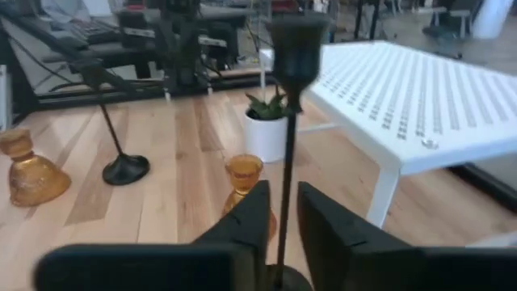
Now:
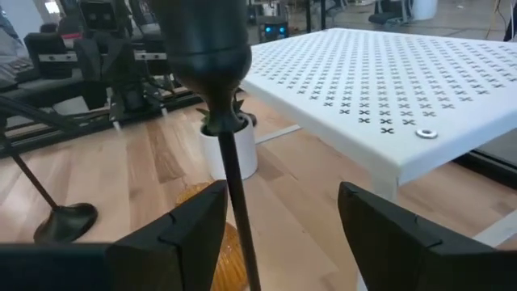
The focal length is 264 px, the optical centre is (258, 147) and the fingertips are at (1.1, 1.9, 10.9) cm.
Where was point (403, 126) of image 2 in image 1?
[414, 135]
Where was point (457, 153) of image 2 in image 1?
[450, 161]
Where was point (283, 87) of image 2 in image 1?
[326, 89]
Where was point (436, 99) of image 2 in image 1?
[448, 121]
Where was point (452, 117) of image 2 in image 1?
[456, 136]
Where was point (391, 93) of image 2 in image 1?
[413, 110]
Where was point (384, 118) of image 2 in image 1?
[402, 127]
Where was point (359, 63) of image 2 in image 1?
[394, 80]
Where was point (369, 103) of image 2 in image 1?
[393, 115]
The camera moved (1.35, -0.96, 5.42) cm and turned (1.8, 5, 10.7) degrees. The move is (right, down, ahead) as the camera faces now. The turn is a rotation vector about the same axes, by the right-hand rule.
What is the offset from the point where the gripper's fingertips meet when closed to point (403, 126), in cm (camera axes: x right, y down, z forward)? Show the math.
Same point in image 1: (414, 135)
Lens distortion: small
Corrected for the turn = (414, 135) rotated by (-1.8, -5, -10.7) degrees = (380, 118)
Parallax in x = 380 - 403 = -23 px
Pixels from centre = 380 - 258 = 122 px
Depth = (focal length * move right - pixels from centre * move ahead) / parallax = (264 * 1.35 - 122 * 5.42) / (-23) = (356.4 - 661.24) / (-23) = -304.84 / (-23) = 13.3 cm
Right of the camera = (x - centre x) * depth / focal length = (403 - 258) * 13.3 / 264 = 7.3 cm
Down from the camera = (y - centre y) * depth / focal length = (126 - 147) * 13.3 / 264 = -1.1 cm
From the fingertips = (right, down, depth) - fingertips = (7.3, -1.1, 13.3) - (1.1, 1.9, 10.9) = (6.2, -3.0, 2.4) cm
Between the fingers? no
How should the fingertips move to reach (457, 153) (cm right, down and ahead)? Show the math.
Same point in image 1: (450, 161)
Lens distortion: small
Corrected for the turn = (450, 161) rotated by (-1.8, -5, -10.7) degrees = (417, 136)
Parallax in x = 417 - 457 = -40 px
Pixels from centre = 417 - 258 = 159 px
Depth = (focal length * move right - pixels from centre * move ahead) / parallax = (264 * 1.35 - 159 * 5.42) / (-40) = (356.4 - 861.78) / (-40) = -505.38 / (-40) = 12.6 cm
Right of the camera = (x - centre x) * depth / focal length = (457 - 258) * 12.6 / 264 = 9.5 cm
Down from the camera = (y - centre y) * depth / focal length = (153 - 147) * 12.6 / 264 = 0.3 cm
From the fingertips = (right, down, depth) - fingertips = (9.5, 0.3, 12.6) - (1.1, 1.9, 10.9) = (8.4, -1.6, 1.7) cm
Between the fingers? no
